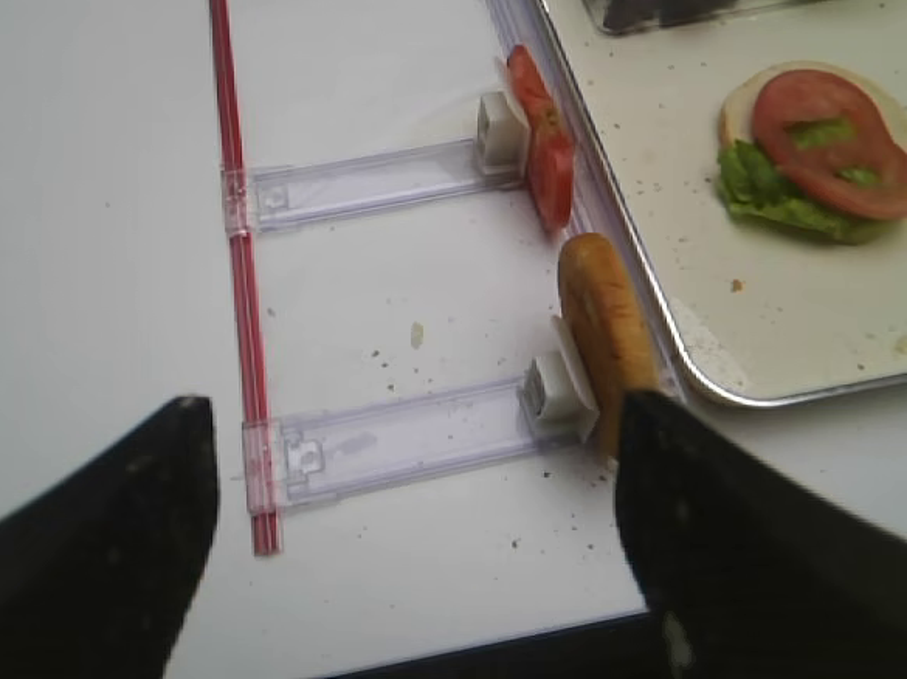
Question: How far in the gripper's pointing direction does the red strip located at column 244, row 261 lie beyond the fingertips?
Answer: Roughly 25.0 cm ahead of the tips.

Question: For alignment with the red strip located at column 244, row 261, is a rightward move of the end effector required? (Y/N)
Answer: N

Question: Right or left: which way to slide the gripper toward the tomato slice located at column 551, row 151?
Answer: Right, no doubt.

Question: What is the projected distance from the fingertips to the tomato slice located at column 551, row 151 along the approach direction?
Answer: It's 23.2 cm.

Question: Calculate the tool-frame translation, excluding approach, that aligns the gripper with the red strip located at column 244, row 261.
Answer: Move the gripper 8.2 cm to the left and 6.3 cm down.

